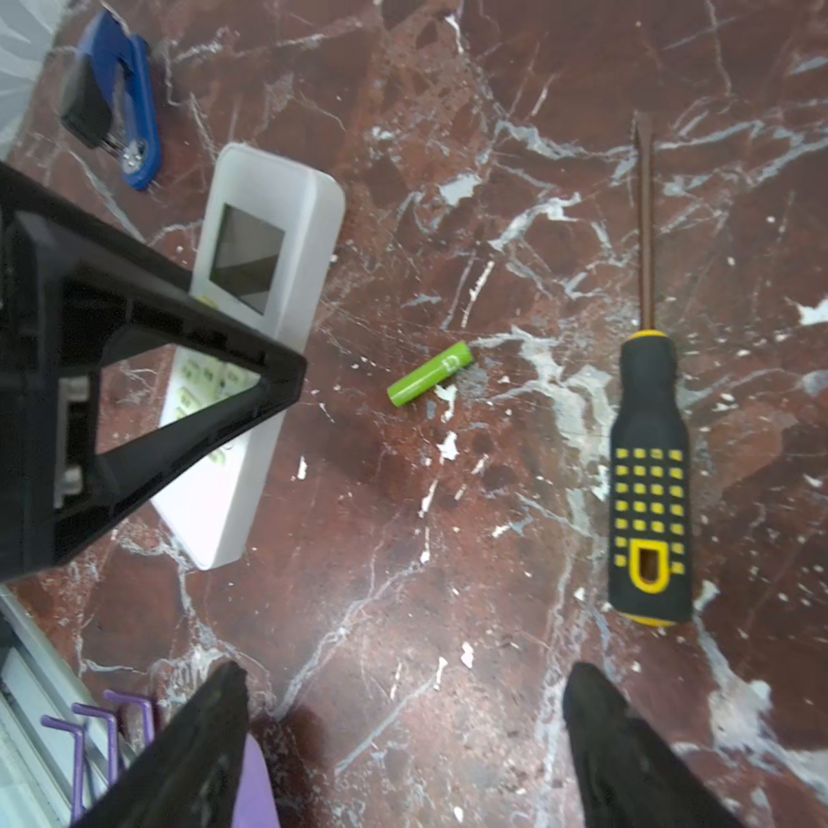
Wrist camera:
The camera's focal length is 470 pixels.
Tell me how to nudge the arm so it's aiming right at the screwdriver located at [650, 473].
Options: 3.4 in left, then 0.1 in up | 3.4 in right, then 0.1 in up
3.4 in right, then 0.1 in up
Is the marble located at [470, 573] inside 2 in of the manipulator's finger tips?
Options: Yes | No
No
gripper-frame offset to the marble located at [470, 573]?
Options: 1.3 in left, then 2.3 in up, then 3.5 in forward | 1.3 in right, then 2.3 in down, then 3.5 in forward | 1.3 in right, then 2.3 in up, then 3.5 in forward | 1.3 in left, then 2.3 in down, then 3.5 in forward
1.3 in right, then 2.3 in down, then 3.5 in forward
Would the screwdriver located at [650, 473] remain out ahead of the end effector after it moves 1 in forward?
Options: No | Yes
Yes
